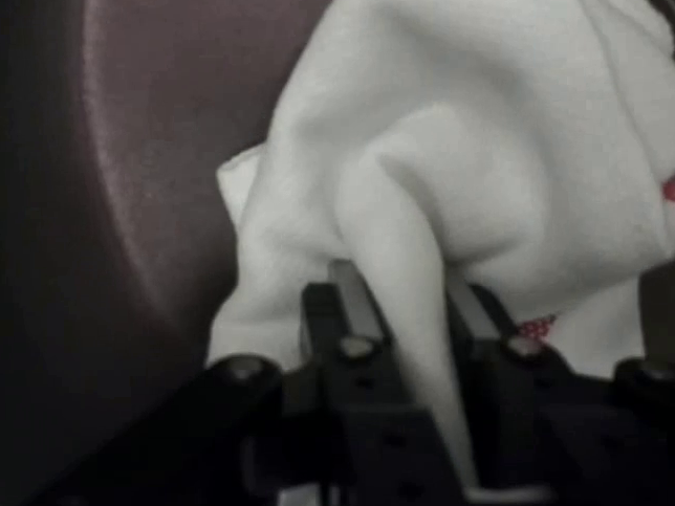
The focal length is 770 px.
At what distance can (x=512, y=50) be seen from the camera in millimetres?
147

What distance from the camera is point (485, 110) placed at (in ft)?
0.51

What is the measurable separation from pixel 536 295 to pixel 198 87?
0.09 metres

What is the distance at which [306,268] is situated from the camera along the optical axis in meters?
0.17

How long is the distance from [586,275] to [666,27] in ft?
0.18

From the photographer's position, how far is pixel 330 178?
0.16 metres

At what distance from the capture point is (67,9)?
0.567 feet

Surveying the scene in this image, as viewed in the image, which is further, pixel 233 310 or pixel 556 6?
pixel 233 310

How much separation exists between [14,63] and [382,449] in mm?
124

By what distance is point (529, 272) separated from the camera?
0.534 feet

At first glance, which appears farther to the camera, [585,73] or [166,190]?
[166,190]

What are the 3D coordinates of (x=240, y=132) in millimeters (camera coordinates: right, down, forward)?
(-23, -29, 183)

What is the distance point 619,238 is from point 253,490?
86 millimetres

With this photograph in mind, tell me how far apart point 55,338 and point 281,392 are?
70 mm

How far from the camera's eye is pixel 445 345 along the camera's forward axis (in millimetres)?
146

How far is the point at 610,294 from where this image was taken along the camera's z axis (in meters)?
0.18

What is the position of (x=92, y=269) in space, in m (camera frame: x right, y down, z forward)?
(-0.058, 0.004, 0.178)

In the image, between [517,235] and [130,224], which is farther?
[130,224]

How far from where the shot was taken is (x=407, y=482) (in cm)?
9.3

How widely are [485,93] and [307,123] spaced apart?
0.116ft

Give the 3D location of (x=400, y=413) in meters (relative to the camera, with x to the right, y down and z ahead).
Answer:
(0.008, 0.022, 0.106)
